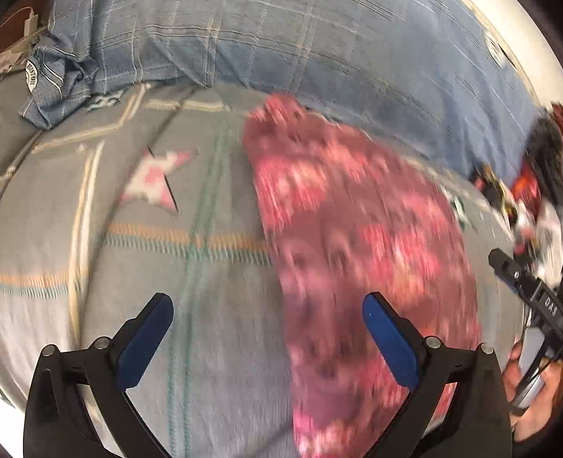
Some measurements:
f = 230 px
Depth-wise, which is further back, the blue checked pillow seen at [315, 51] or the pink star seen at [153, 180]? Return JSON. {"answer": "blue checked pillow"}
How far back from the lens is point [331, 155] in meters? Round it. Return JSON. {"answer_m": 0.18}
Distance of the blue checked pillow seen at [315, 51] relative to the grey patterned bedsheet seen at [132, 282] in meters? Round it. Return JSON. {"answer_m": 0.38}
the camera and the grey patterned bedsheet seen at [132, 282] more than 0.06 meters apart? Return JSON. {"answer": true}
Quick one: depth of point [108, 127] in meters? Round it. Return JSON. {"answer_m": 0.19}
Distance of point [239, 200] from the lens in meters? Round it. Return JSON. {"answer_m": 0.18}
Does point [323, 146] or point [225, 75] sit farther from the camera? Return JSON. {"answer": "point [225, 75]"}
Which lies at the greater depth: point [225, 84] or point [347, 173]? Return JSON. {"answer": "point [225, 84]"}
